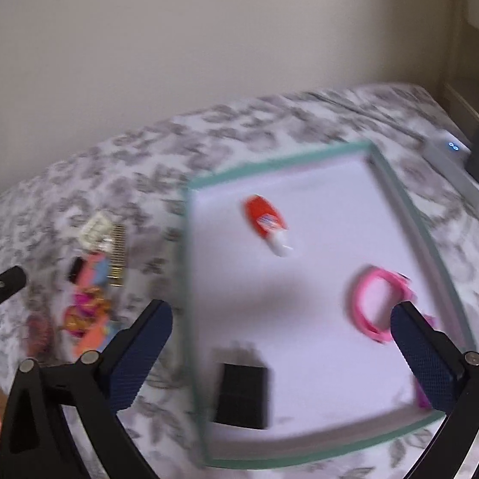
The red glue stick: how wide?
About 3.0 cm.
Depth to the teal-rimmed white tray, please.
The teal-rimmed white tray sits about 30.1 cm away.
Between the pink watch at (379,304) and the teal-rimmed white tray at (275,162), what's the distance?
That's roughly 19.1 cm.
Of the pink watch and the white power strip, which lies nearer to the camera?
The pink watch is closer to the camera.
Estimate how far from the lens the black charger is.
Approximately 16.6 cm.
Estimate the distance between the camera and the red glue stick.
Maybe 26.1 cm.
